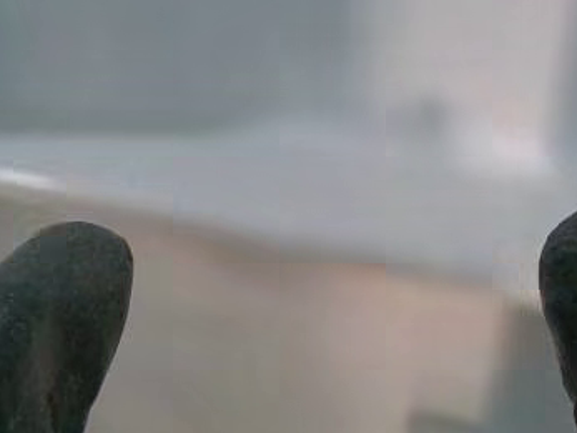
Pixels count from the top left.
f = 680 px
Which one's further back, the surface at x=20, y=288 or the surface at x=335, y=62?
The surface at x=335, y=62.

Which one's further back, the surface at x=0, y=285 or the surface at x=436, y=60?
The surface at x=436, y=60.

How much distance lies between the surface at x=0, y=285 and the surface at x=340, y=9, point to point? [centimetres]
16.4 cm.

